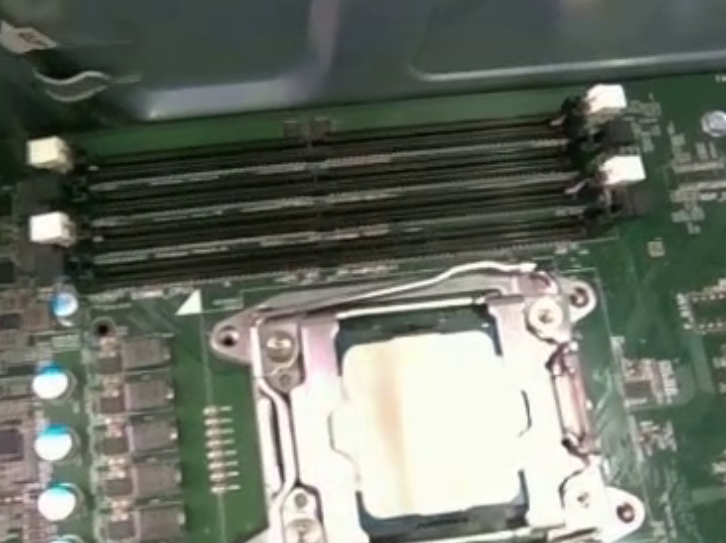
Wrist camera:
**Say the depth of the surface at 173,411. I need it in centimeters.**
19.4

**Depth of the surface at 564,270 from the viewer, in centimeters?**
22.1

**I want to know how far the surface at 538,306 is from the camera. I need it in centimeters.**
21.0

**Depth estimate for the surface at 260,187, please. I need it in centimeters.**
21.0

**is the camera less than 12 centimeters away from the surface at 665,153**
Nope

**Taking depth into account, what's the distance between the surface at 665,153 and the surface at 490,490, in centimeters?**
11.0

